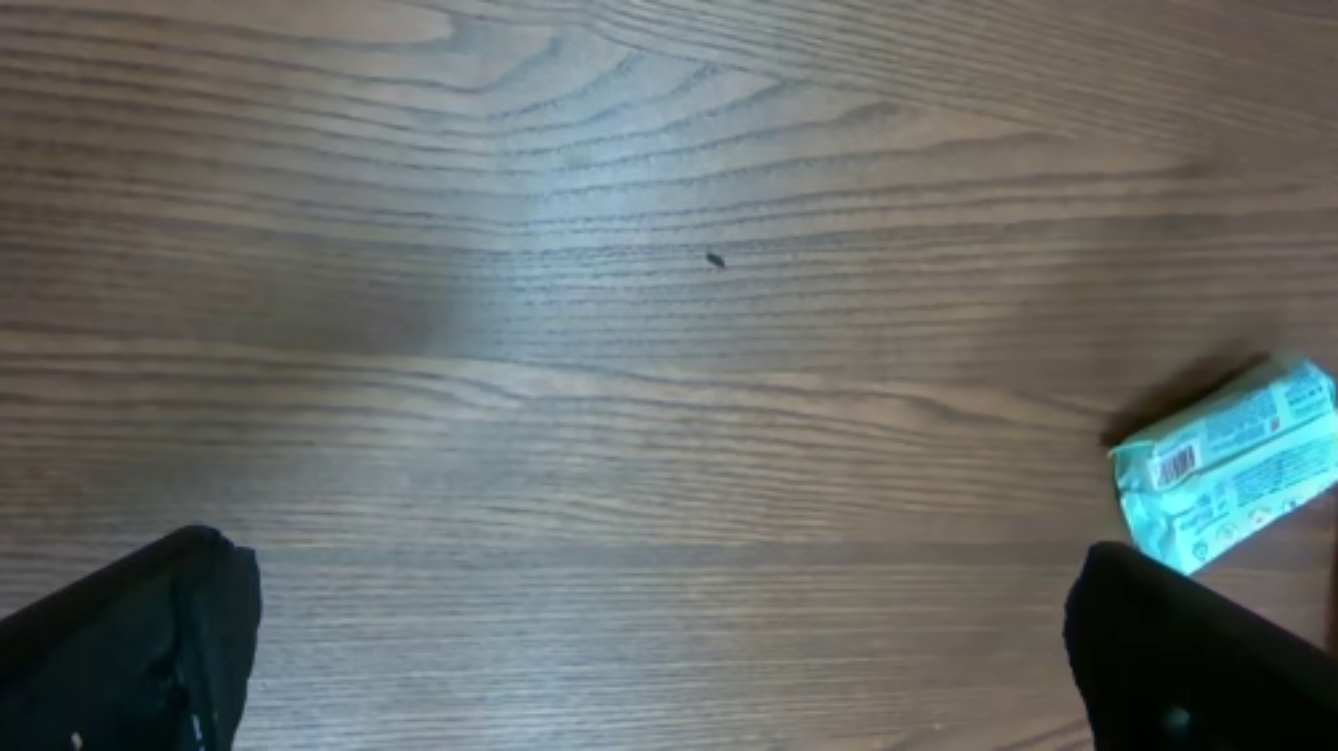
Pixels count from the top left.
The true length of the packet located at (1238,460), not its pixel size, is 12 centimetres.
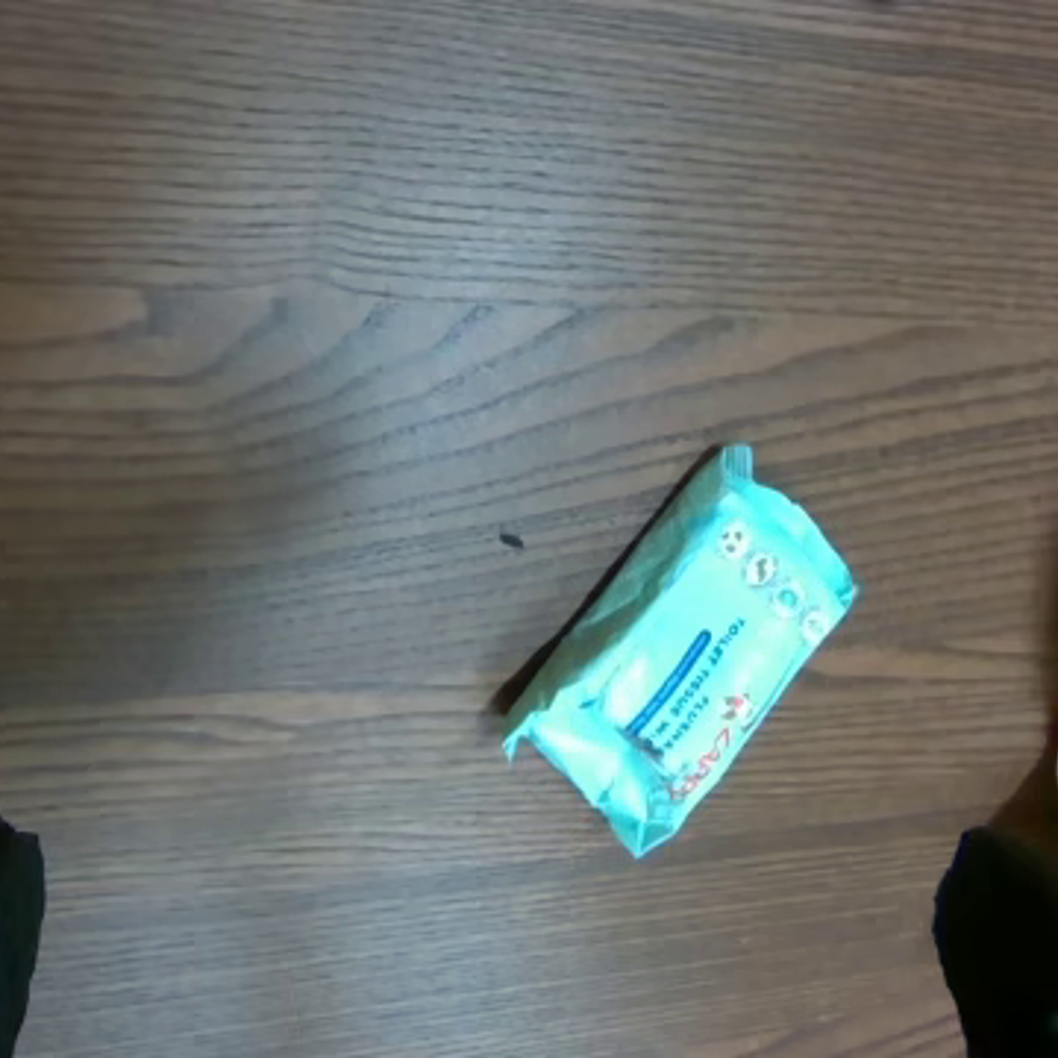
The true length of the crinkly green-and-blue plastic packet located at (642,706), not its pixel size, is 12 centimetres.
